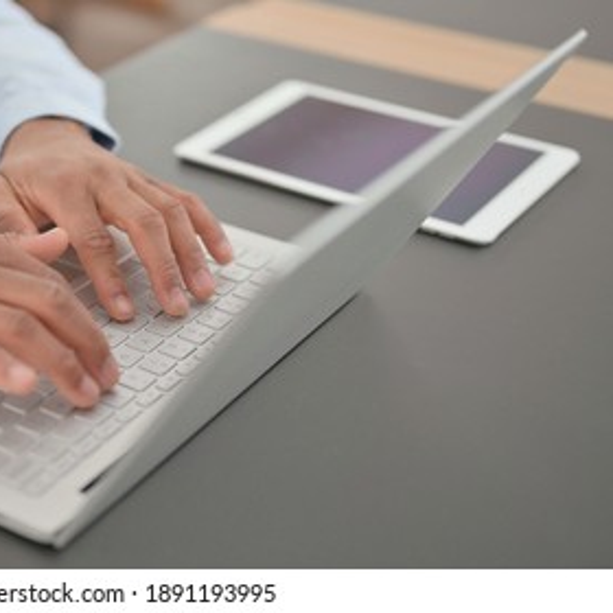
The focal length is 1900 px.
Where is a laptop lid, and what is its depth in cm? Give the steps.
Location: (322, 276)
Edge pixels: (55, 539), (581, 31)
Span in pixels = sqrt((581 - 55)^2 + (539 - 31)^2) = 731 px
Physical span: about 32.2 cm
Depth = focal length * physical span / span in pixels = 1900 * 32.2 / 731 = 83.7 cm
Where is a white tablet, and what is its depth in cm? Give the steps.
Location: (364, 152)
Edge pixels: (180, 143), (548, 187)
Span in pixels = sqrt((548 - 180)^2 + (187 - 143)^2) = 371 px
Physical span: about 21.8 cm
Depth = focal length * physical span / span in pixels = 1900 * 21.8 / 371 = 111.6 cm
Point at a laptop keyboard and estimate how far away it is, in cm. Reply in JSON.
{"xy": [47, 414], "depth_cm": 86.2}
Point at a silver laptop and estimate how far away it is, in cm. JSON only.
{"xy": [154, 353], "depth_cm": 91.0}
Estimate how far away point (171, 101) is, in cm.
120.6
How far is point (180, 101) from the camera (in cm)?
120.5
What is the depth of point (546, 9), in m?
1.363
